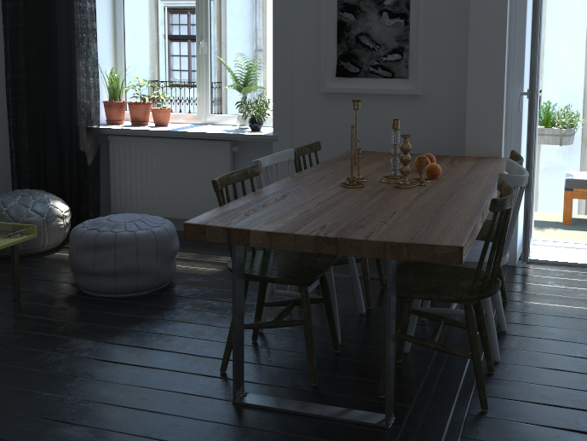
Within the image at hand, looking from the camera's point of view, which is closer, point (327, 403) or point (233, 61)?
point (327, 403)

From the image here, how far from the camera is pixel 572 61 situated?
11.9 meters

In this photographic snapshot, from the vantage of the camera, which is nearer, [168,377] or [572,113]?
[168,377]

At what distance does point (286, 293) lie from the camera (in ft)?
11.9

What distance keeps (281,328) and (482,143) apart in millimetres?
1741

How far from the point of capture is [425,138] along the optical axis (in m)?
4.82

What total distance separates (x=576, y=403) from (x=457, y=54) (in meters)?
2.45

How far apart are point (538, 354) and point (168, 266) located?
81.5 inches

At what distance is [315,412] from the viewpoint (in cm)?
287

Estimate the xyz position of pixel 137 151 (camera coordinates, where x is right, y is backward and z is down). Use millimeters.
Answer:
(-1154, -5609, -516)

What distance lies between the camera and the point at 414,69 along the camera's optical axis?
4749 millimetres

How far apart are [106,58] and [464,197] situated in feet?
12.1

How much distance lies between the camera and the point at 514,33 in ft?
14.7

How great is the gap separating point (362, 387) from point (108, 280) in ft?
5.63

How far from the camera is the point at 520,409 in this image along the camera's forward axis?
9.51ft

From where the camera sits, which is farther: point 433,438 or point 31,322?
point 31,322

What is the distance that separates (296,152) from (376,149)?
1.07m

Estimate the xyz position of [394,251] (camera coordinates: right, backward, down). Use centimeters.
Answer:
(34, -252, 10)

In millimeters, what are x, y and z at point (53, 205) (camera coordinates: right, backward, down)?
(-1601, -5122, -104)

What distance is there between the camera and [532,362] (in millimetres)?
3322

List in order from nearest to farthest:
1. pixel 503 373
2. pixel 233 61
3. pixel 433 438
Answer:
pixel 433 438 → pixel 503 373 → pixel 233 61

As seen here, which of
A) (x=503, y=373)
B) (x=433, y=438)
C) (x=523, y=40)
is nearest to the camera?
(x=433, y=438)

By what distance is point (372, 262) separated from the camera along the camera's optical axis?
16.0 ft
